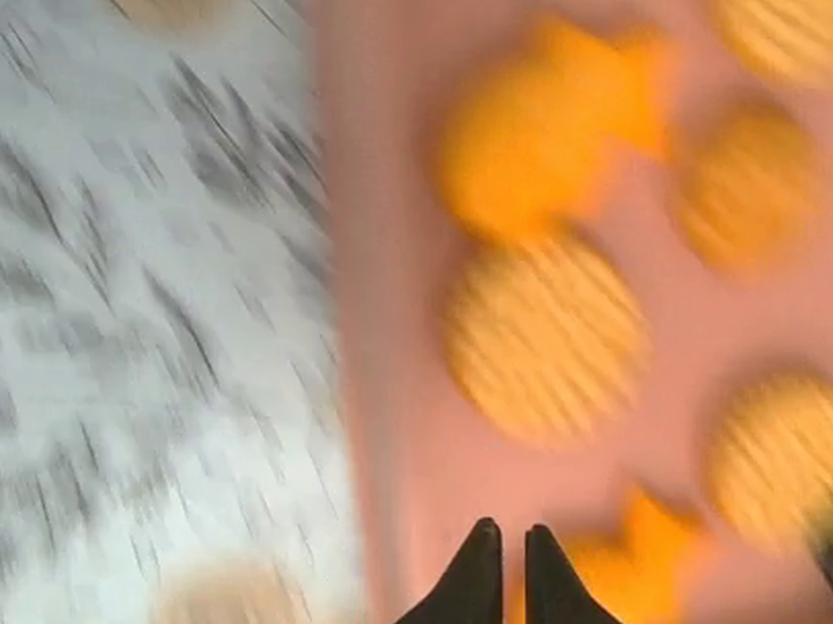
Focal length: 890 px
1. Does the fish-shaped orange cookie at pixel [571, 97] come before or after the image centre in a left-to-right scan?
after
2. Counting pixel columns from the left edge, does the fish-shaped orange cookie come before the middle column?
no
